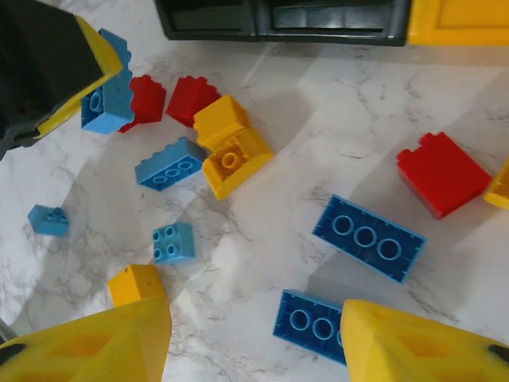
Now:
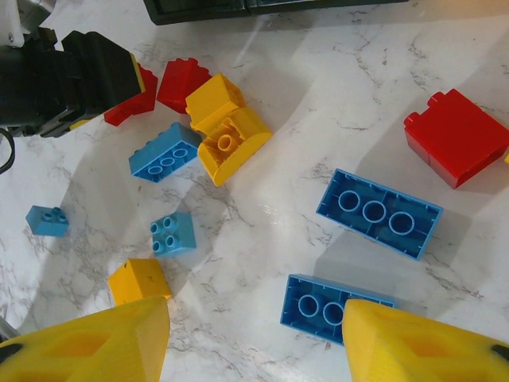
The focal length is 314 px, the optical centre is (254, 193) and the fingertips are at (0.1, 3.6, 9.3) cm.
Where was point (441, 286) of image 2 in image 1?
[421, 308]
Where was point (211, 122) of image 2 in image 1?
[218, 140]
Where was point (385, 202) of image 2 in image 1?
[375, 228]
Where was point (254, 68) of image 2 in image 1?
[260, 91]
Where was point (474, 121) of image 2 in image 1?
[458, 162]
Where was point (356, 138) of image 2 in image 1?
[352, 165]
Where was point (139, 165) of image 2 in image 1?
[145, 175]
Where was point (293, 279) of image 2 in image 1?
[287, 294]
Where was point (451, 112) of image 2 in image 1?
[438, 152]
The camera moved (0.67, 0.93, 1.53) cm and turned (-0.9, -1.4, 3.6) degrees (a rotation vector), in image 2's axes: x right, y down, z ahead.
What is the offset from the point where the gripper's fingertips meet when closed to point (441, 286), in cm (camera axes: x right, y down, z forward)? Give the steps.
Same point in image 1: (421, 308)
Lens distortion: small
Corrected for the turn = (421, 308) rotated by (0.9, 1.4, -3.6) degrees = (437, 293)
Disparity in y = 293 - 286 = 7 px, too small to triangulate
Estimated depth ≈ 17.7 cm
Right of the camera ≈ 10.7 cm
Down from the camera ≈ 5.3 cm
From the fingertips = (right, down, depth) - fingertips = (10.7, 5.3, 17.7) - (0.1, 3.6, 9.3) = (10.6, 1.7, 8.4) cm
Between the fingers? no
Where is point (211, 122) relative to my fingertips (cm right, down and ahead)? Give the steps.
Same point in image 1: (218, 140)
Lens distortion: small
Corrected for the turn = (218, 140) rotated by (0.9, 1.4, -3.6) degrees = (222, 137)
Disparity in y = 137 - 122 = 15 px
Pixels from centre = 137 - 193 = -56 px
Depth = (focal length × move down - pixels from centre × move ahead) / disparity = (314 × 0.93 - (-56) × 1.53) / 15 = (292.02 - (-85.68)) / 15 = 377.7 / 15 = 25.2 cm
Right of the camera = (x - centre x) × depth / focal length = (211 - 254) × 25.2 / 314 = -3.5 cm
Down from the camera = (y - centre y) × depth / focal length = (122 - 193) × 25.2 / 314 = -5.7 cm
From the fingertips = (right, down, depth) - fingertips = (-3.5, -5.7, 25.2) - (0.1, 3.6, 9.3) = (-3.6, -9.3, 15.9) cm
Between the fingers? no
